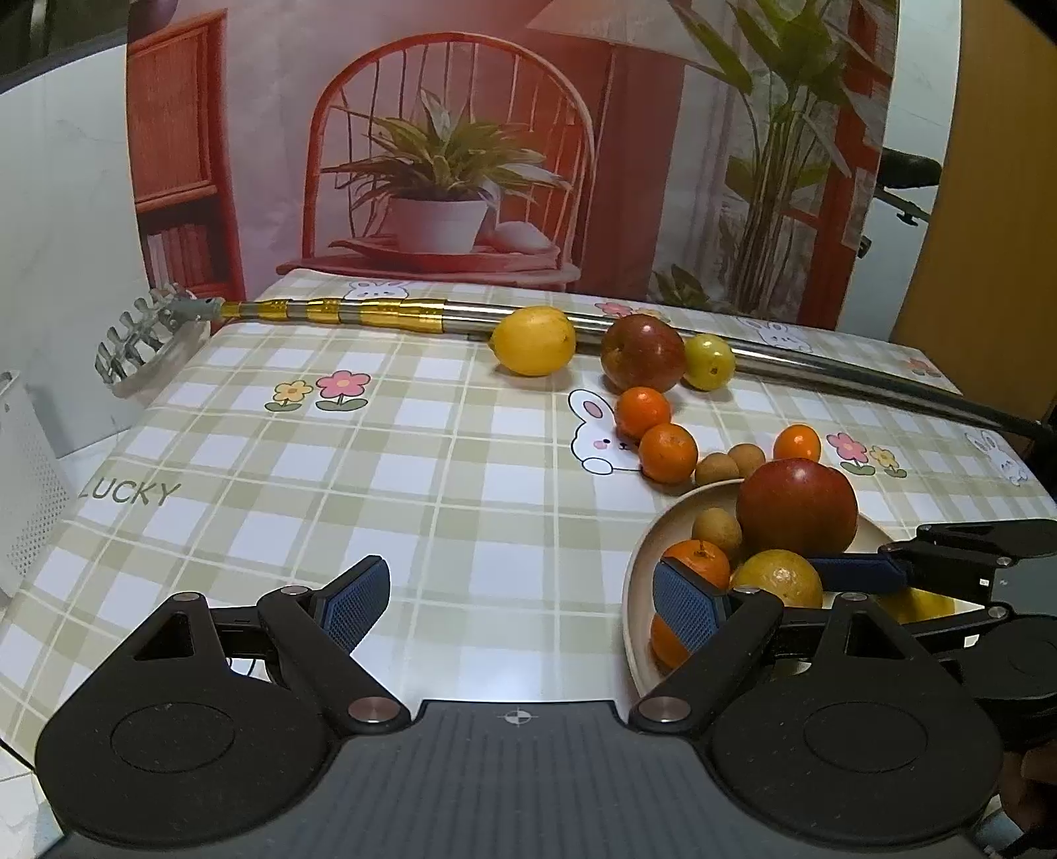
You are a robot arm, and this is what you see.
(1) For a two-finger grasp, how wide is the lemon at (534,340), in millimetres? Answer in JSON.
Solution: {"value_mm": 61}
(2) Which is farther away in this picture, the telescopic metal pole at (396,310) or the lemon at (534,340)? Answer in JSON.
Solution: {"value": "telescopic metal pole"}
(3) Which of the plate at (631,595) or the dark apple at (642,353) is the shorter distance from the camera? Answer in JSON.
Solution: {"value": "plate"}
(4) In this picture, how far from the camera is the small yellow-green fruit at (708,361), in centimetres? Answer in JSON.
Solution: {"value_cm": 36.9}
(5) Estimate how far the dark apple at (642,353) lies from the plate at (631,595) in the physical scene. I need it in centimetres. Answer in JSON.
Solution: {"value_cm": 19.4}
